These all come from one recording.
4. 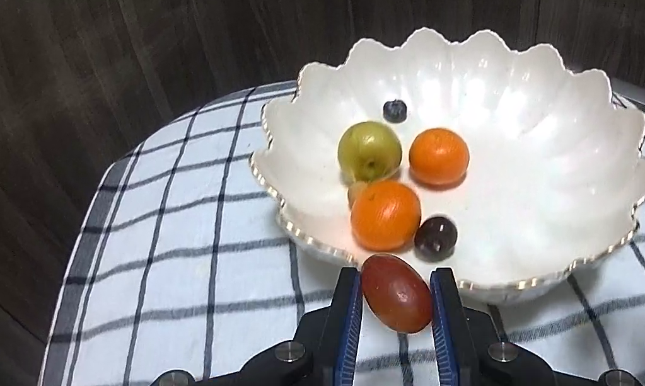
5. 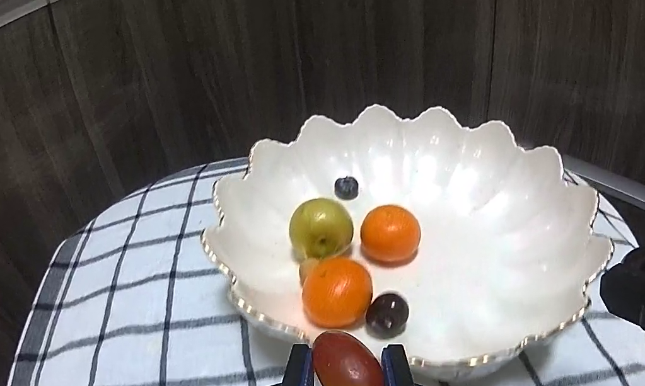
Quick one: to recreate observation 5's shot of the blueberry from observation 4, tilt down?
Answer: no
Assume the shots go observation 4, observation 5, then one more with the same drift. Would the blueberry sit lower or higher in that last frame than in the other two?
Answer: lower
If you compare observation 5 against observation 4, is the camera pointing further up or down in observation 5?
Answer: up
